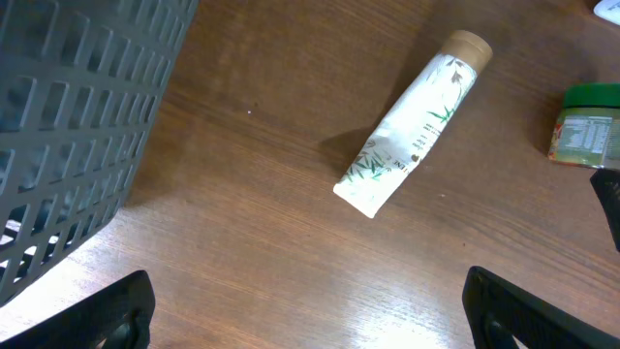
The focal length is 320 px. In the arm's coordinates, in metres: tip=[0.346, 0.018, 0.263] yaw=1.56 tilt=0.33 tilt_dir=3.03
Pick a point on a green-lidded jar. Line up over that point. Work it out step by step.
Green-lidded jar: at (586, 132)
Where the gripper would land: (301, 174)
Gap right in the image ≈ 0.286 m
Gap up in the image ≈ 0.052 m
Image right, in the arm's axes = (cos(yaw), sin(yaw)) = (cos(1.56), sin(1.56)) = (0.011, 1.000)
Image up, in the arm's axes = (-sin(yaw), cos(yaw)) = (-1.000, 0.011)
Move = gap right × image right + gap up × image up = 0.286 × (0.011, 1.000) + 0.052 × (-1.000, 0.011) = (-0.049, 0.287) m
Goal = tip + move = (0.346, 0.018) + (-0.049, 0.287) = (0.297, 0.305) m
Distance to move = √((-0.049)² + 0.287²) = 0.291 m
Lined up already (within 0.02 m)? 0.291 ≥ 0.02, so no
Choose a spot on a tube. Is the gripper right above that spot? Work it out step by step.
Tube: at (401, 141)
Where the gripper would land: (301, 174)
Gap right in the image ≈ 0.107 m
Gap up in the image ≈ 0.041 m
Image right, in the arm's axes = (cos(yaw), sin(yaw)) = (cos(1.56), sin(1.56)) = (0.011, 1.000)
Image up, in the arm's axes = (-sin(yaw), cos(yaw)) = (-1.000, 0.011)
Move = gap right × image right + gap up × image up = 0.107 × (0.011, 1.000) + 0.041 × (-1.000, 0.011) = (-0.040, 0.107) m
Goal = tip + move = (0.346, 0.018) + (-0.040, 0.107) = (0.306, 0.125) m
Distance to move = √((-0.040)² + 0.107²) = 0.114 m
Lined up (within 0.02 m)? 0.114 ≥ 0.02, so no
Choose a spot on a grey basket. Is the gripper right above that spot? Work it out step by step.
Grey basket: at (89, 49)
Where the gripper would land: (301, 174)
Gap right in the image ≈ -0.123 m
Gap up in the image ≈ 0.093 m
Image right, in the arm's axes = (cos(yaw), sin(yaw)) = (cos(1.56), sin(1.56)) = (0.011, 1.000)
Image up, in the arm's axes = (-sin(yaw), cos(yaw)) = (-1.000, 0.011)
Move = gap right × image right + gap up × image up = -0.123 × (0.011, 1.000) + 0.093 × (-1.000, 0.011) = (-0.094, -0.122) m
Goal = tip + move = (0.346, 0.018) + (-0.094, -0.122) = (0.252, -0.104) m
Distance to move = √((-0.094)² + (-0.122)²) = 0.154 m
Lined up (within 0.02 m)? 0.154 ≥ 0.02, so no
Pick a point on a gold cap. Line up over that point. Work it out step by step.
Gold cap: at (466, 47)
Where the gripper would land: (301, 174)
Gap right in the image ≈ 0.159 m
Gap up in the image ≈ 0.133 m
Image right, in the arm's axes = (cos(yaw), sin(yaw)) = (cos(1.56), sin(1.56)) = (0.011, 1.000)
Image up, in the arm's axes = (-sin(yaw), cos(yaw)) = (-1.000, 0.011)
Move = gap right × image right + gap up × image up = 0.159 × (0.011, 1.000) + 0.133 × (-1.000, 0.011) = (-0.131, 0.160) m
Goal = tip + move = (0.346, 0.018) + (-0.131, 0.160) = (0.215, 0.178) m
Distance to move = √((-0.131)² + 0.160²) = 0.207 m
Lined up already (within 0.02 m)? 0.207 ≥ 0.02, so no
